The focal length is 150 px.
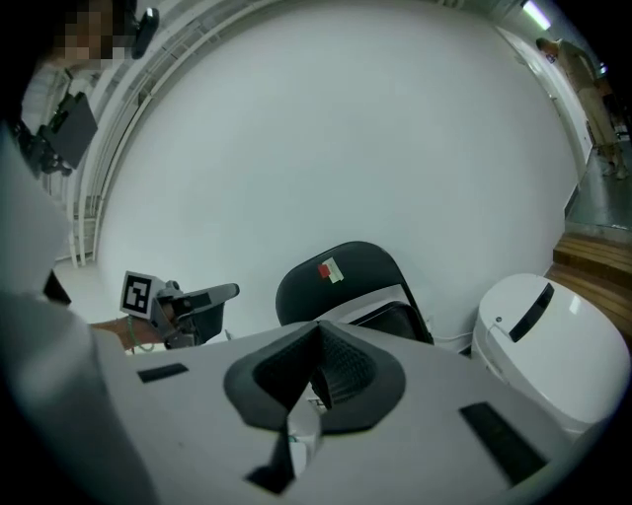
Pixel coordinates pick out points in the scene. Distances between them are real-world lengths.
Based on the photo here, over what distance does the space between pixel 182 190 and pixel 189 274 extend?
444 mm

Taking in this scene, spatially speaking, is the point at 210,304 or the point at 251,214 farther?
the point at 251,214

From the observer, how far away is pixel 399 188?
0.470m

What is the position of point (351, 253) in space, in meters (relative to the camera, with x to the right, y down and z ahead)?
(0.113, 0.016, 0.491)

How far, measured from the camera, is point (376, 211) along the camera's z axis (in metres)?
0.494

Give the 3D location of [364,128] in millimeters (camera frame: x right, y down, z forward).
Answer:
(176, -444, 448)

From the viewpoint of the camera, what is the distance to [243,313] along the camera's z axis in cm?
63.8

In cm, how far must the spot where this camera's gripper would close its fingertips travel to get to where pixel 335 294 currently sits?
39.4

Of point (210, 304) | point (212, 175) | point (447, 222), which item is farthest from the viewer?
point (212, 175)

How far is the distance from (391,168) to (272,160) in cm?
44.3

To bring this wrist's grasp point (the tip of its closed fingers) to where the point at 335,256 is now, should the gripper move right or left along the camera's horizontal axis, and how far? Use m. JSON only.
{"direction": "right", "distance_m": 0.068}

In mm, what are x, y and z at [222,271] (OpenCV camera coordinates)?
(-434, 104, 616)

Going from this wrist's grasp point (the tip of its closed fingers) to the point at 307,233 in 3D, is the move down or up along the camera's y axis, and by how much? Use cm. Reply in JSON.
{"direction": "up", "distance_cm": 11.1}

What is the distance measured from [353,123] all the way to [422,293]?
27.92 inches

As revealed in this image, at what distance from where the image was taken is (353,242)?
0.506m

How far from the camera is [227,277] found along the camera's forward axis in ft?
2.023

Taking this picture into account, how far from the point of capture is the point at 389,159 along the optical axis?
0.457m

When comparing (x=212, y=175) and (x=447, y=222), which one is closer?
(x=447, y=222)

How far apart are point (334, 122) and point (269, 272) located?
63.7cm

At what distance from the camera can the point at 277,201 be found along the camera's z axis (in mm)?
533

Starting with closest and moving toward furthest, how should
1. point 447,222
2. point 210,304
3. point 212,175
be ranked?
point 210,304 < point 447,222 < point 212,175

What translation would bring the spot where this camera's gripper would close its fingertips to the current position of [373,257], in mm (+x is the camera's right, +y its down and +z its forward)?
(196, -23, 373)

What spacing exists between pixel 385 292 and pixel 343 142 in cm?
57.7

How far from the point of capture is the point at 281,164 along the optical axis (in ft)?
1.667

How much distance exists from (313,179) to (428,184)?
0.425 m

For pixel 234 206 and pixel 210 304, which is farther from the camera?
pixel 234 206

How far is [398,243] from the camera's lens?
500mm
